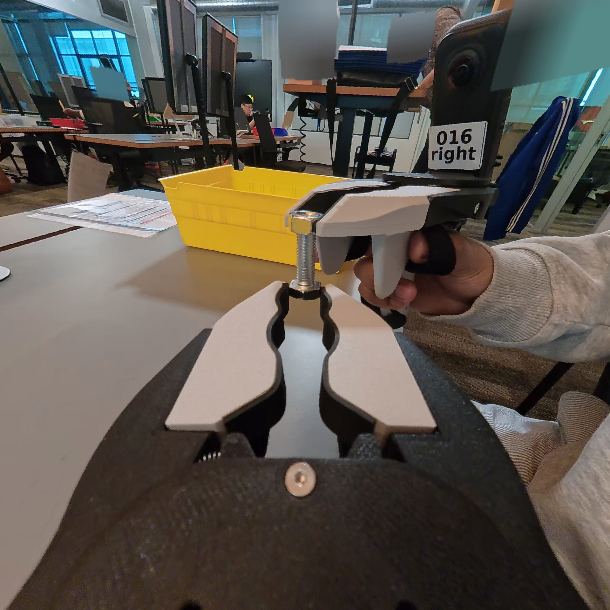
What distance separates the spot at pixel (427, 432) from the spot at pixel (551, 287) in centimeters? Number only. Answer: 22.3
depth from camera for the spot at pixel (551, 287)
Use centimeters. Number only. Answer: 20.4
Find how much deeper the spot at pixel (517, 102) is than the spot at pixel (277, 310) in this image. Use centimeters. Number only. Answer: 403.0
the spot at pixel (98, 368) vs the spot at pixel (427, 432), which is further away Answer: spot at pixel (98, 368)
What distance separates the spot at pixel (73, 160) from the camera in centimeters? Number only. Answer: 203.0
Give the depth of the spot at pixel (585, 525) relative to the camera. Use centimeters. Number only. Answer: 14.1
